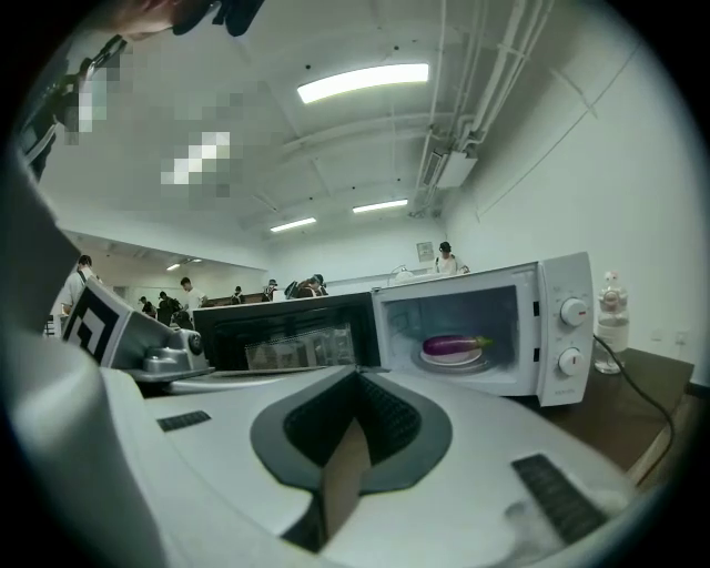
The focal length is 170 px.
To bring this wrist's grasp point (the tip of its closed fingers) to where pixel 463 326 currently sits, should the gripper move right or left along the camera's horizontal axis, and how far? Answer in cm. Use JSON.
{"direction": "right", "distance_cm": 36.0}

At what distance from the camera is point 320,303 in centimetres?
30.4

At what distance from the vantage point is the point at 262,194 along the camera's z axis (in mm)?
3117

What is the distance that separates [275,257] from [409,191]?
13.618 ft

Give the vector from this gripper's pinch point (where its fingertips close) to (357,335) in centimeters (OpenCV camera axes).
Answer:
(1.1, 6.9, 25.5)

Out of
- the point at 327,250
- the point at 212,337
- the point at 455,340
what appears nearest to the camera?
the point at 212,337

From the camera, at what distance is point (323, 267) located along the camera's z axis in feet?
14.929

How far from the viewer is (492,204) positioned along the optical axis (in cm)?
208.9

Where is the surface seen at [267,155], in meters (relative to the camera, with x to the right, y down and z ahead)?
(-1.461, -2.070, 2.201)

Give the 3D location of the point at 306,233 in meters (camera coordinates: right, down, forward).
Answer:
(-1.452, -1.388, 4.707)

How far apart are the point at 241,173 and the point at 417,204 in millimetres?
3962

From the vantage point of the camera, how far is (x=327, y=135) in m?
2.069

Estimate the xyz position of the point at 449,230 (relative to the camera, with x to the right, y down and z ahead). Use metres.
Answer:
(2.405, -1.300, 3.879)

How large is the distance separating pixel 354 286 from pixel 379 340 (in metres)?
4.011

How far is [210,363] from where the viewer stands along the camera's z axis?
17.9cm

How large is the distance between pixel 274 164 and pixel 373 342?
3.318 meters

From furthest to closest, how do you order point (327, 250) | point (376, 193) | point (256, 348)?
point (327, 250)
point (376, 193)
point (256, 348)

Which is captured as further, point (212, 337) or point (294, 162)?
point (294, 162)

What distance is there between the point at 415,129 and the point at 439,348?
298.5cm

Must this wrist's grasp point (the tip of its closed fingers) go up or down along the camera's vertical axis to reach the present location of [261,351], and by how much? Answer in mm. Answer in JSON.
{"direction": "down", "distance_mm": 58}

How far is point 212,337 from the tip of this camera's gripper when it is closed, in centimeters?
21.3

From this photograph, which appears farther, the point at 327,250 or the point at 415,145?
the point at 327,250

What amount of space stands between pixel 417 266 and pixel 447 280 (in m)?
4.258

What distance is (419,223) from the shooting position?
4293 mm

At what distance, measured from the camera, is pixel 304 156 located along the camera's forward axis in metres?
2.278

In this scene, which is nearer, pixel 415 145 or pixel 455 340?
pixel 455 340

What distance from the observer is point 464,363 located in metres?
0.305
